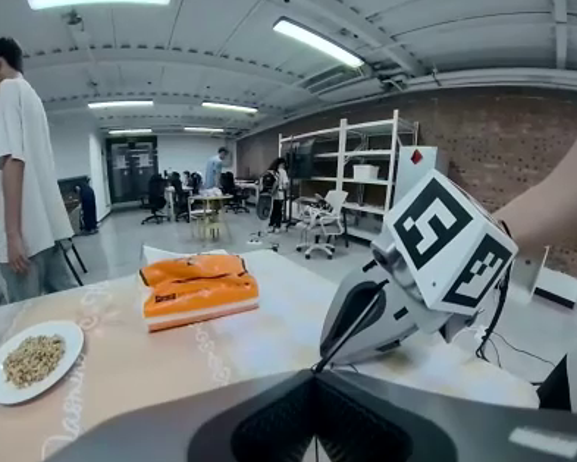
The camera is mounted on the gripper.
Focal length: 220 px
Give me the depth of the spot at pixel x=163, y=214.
505.4 cm.
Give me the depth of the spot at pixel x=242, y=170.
571.3 cm.
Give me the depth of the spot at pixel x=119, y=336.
23.7 cm.
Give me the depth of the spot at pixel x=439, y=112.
276.1 cm.
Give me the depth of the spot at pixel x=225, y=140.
565.2 cm.
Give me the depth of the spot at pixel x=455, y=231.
11.9 cm.
